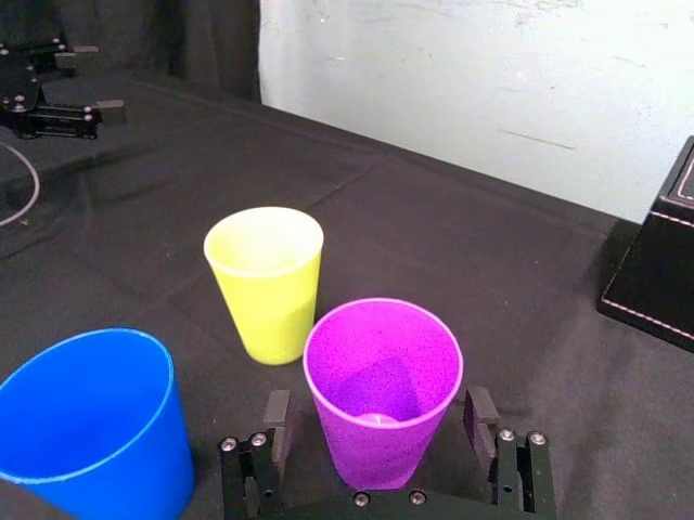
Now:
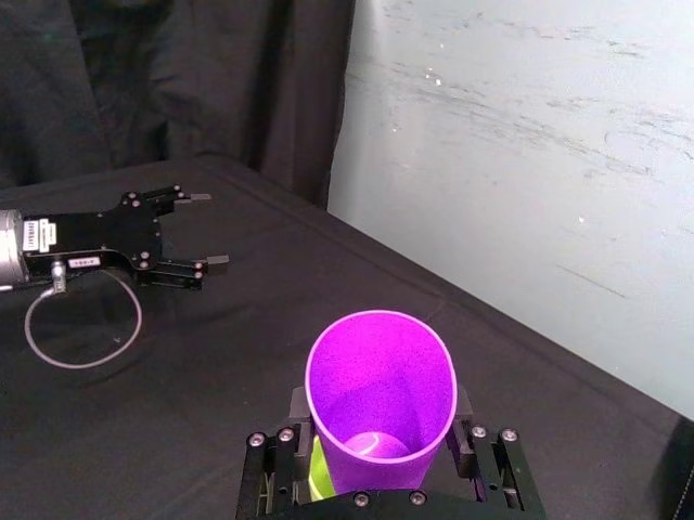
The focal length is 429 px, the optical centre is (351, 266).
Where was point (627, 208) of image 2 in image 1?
[561, 49]
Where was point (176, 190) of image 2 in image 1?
[55, 42]
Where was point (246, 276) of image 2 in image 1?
[167, 159]
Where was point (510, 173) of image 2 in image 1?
[442, 39]
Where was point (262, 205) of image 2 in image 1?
[184, 101]
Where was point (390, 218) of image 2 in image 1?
[332, 120]
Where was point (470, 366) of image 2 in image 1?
[408, 203]
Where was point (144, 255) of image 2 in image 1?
[19, 98]
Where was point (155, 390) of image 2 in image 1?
[67, 258]
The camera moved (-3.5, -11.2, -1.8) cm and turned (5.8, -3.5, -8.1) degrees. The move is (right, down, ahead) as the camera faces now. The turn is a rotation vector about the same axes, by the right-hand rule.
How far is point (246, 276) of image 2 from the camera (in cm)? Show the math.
In image 1: (167, 159)
Lens distortion: small
Corrected for the turn = (167, 159) rotated by (-5.8, 3.5, 8.1) degrees = (214, 184)
Parallax in y = 184 - 276 = -92 px
Pixels from centre = 184 - 266 = -82 px
Depth = (focal length · move down - pixels from centre · move ahead) / parallax = (429 · (-11.2) - (-82) · (-1.8)) / (-92) = (-4804.8 - 147.6) / (-92) = -4952.4 / (-92) = 53.8 cm
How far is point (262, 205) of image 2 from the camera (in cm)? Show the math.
In image 1: (184, 101)
Lens distortion: small
Corrected for the turn = (184, 101) rotated by (-5.8, 3.5, 8.1) degrees = (239, 133)
Parallax in y = 133 - 205 = -72 px
Pixels from centre = 133 - 266 = -133 px
Depth = (focal length · move down - pixels from centre · move ahead) / parallax = (429 · (-11.2) - (-133) · (-1.8)) / (-72) = (-4804.8 - 239.4) / (-72) = -5044.2 / (-72) = 70.1 cm
